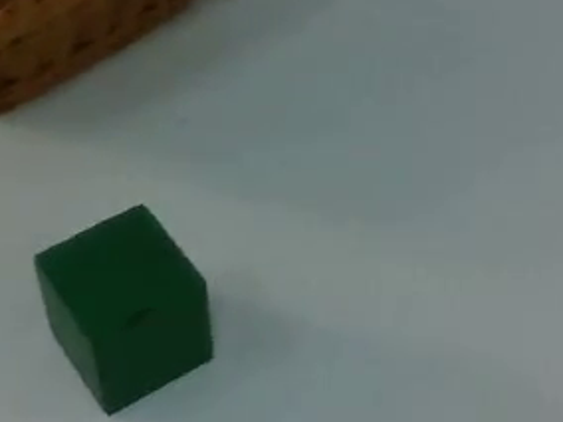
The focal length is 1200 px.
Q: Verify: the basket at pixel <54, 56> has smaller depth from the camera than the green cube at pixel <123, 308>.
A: no
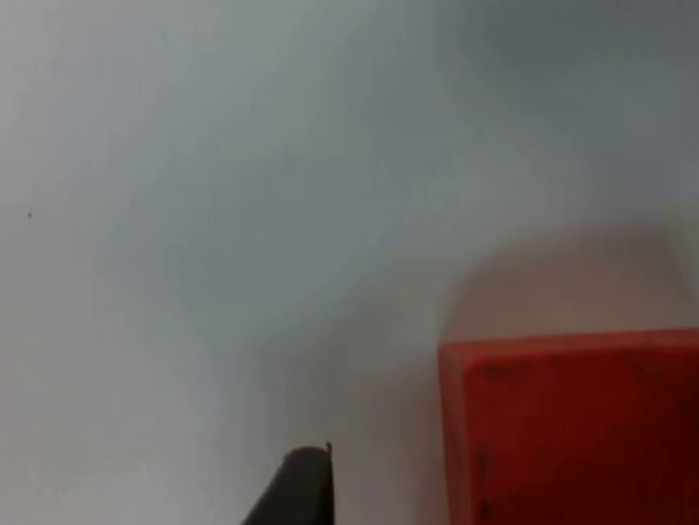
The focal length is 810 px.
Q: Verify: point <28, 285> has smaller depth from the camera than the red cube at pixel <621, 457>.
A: no
